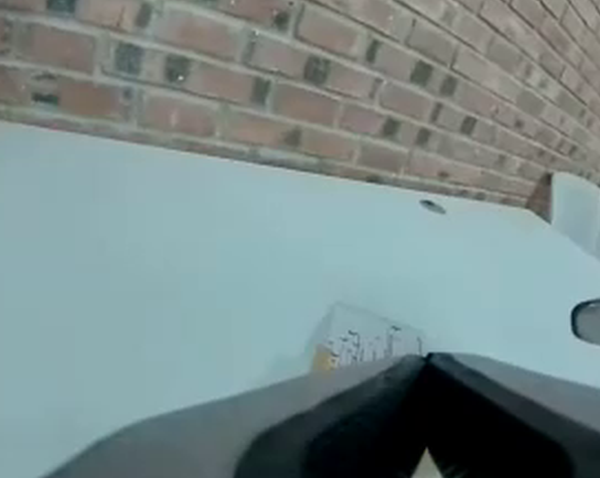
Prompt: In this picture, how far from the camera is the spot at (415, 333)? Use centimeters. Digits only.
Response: 30.2

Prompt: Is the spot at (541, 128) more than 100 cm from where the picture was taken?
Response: no

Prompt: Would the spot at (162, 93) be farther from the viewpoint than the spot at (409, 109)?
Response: no

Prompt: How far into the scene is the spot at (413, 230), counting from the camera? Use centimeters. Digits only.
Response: 50.5

